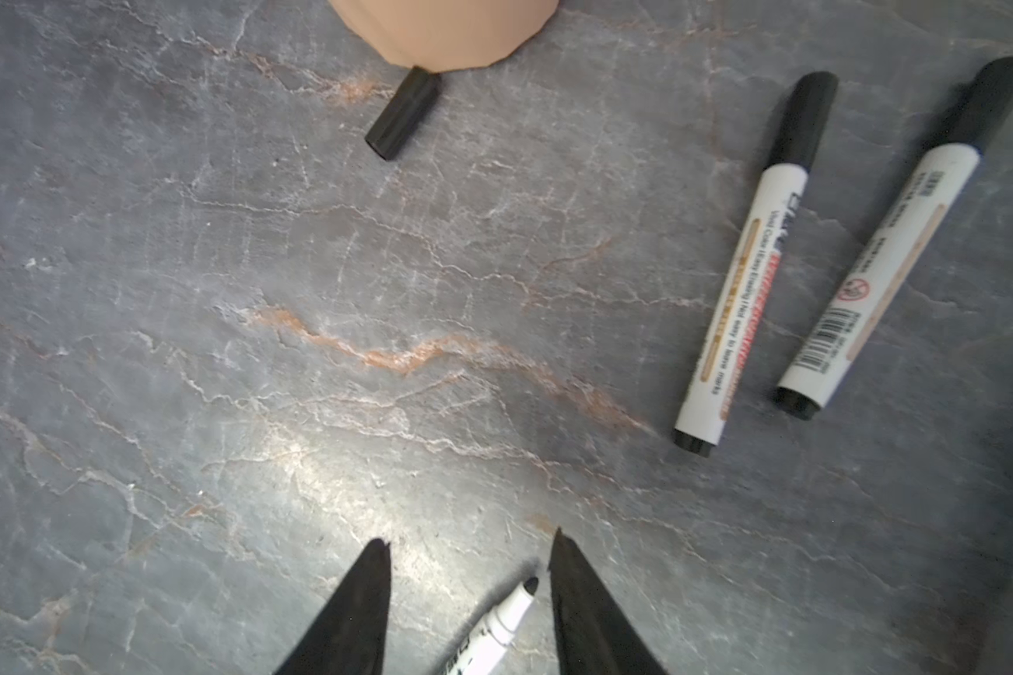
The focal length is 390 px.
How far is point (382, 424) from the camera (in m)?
0.166
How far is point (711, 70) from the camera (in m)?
0.158
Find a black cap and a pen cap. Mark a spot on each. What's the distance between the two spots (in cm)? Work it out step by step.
Black cap: pixel (418, 91), depth ≈ 15.9 cm
Pen cap: pixel (815, 91), depth ≈ 14.3 cm
Difference in the image plane ≈ 14.7 cm
Depth difference = 15.9 - 14.3 = 1.6 cm
Straight-line distance = sqrt(difference in the image plane^2 + depth difference^2) = sqrt(14.7^2 + 1.6^2) = 14.8 cm
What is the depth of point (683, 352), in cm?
15.5
